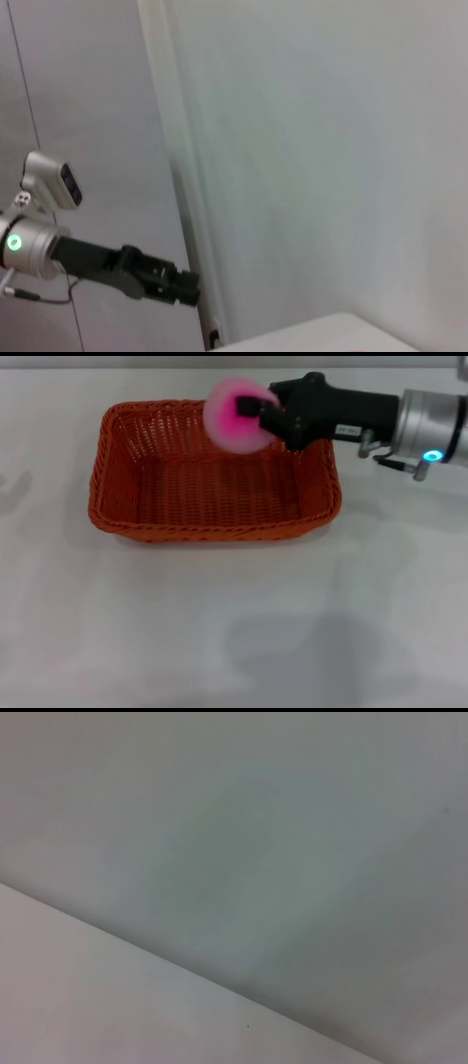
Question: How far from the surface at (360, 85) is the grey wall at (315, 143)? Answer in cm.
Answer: 16 centimeters

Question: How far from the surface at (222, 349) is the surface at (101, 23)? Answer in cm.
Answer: 105 centimeters

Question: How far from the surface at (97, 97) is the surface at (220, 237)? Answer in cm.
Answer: 55 centimeters

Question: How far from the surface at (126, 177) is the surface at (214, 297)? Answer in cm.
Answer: 50 centimeters

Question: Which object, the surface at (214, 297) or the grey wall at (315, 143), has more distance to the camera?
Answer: The surface at (214, 297)

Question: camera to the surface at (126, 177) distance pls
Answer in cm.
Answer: 146 centimeters

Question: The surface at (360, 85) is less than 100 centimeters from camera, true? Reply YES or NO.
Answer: YES

